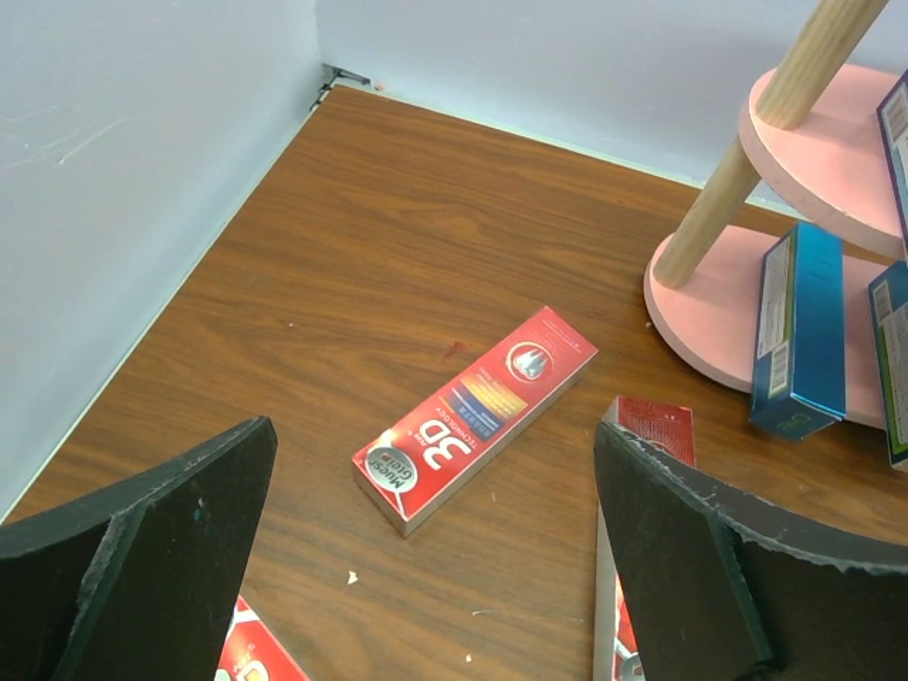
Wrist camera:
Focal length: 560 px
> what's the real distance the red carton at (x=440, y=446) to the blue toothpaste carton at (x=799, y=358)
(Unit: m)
Roughly 0.265 m.
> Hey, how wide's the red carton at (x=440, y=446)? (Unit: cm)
Roughly 5.8 cm.
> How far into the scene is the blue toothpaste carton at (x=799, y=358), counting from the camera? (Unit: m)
Roughly 0.395 m.
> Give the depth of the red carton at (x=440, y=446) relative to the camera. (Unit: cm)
Roughly 36.9 cm.
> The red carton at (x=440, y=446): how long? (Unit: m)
Roughly 0.194 m.
